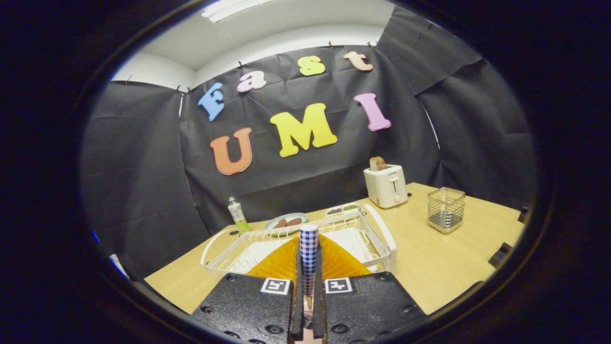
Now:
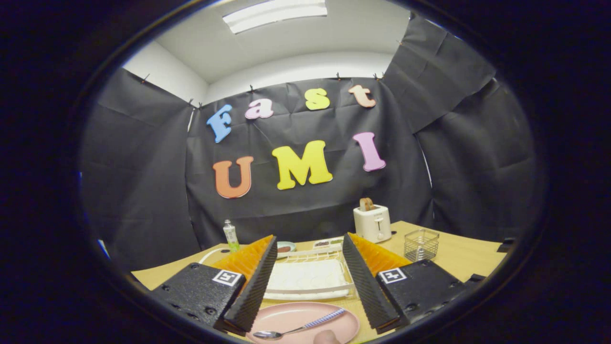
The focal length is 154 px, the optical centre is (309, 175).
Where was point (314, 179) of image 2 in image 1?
[318, 143]
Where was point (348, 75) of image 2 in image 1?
[341, 43]
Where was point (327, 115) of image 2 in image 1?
[324, 79]
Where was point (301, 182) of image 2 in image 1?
[305, 147]
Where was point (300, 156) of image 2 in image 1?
[300, 121]
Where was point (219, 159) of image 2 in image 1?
[216, 136]
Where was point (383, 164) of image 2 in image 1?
[388, 124]
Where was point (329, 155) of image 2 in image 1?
[331, 117]
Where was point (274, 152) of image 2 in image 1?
[272, 119]
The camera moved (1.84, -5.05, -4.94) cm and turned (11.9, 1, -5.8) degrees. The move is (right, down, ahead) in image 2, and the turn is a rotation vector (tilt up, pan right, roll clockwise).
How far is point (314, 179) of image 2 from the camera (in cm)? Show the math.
Same point in image 1: (318, 143)
Lens distortion: small
With the camera's turn undone = (318, 143) rotated by (-11.9, -1, 5.8) degrees = (317, 176)
Disparity in x = 317 - 314 = 3 px, too small to triangulate
Depth ≈ 95.4 cm
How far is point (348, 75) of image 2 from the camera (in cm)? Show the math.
Same point in image 1: (341, 43)
Lens distortion: too large to triangulate
Depth ≈ 115.7 cm
